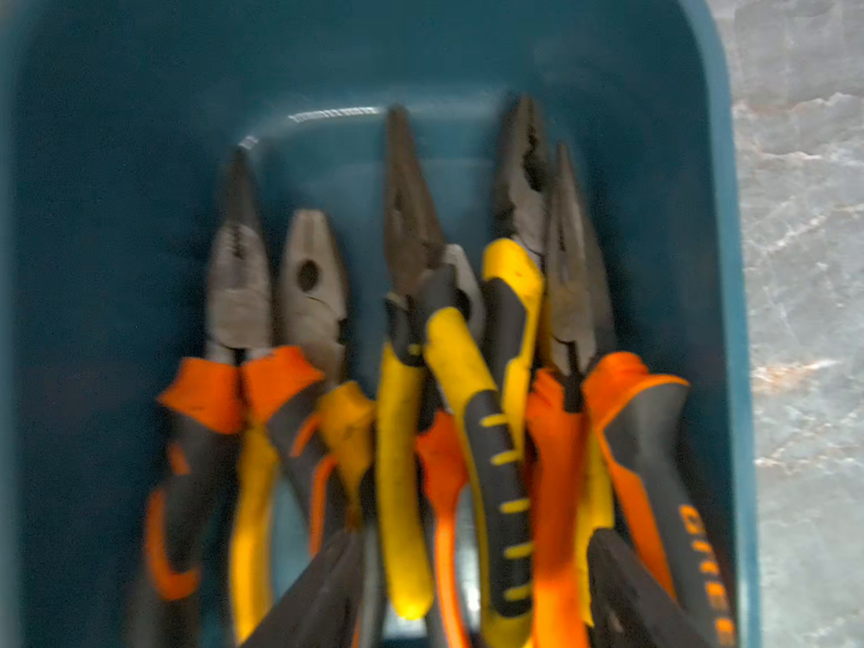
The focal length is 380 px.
Facing the lens head-on, would the teal storage box located at 131,88 be off to your left or right?
Answer:
right
Which side should I shove the teal storage box located at 131,88 from, left or right, so it slides out of the frame across the closer side edge?
Answer:
right
